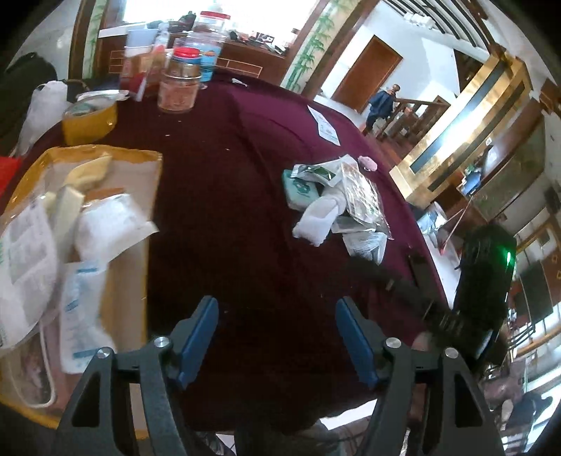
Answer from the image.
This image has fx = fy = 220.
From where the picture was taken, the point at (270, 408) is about 0.154 metres away.
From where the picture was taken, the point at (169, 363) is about 0.064 metres away.
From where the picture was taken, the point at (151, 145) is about 0.268 metres away.
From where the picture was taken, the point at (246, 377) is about 0.165 metres away.
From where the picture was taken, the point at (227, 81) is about 0.519 metres away.
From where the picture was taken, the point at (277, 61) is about 0.921 metres away.
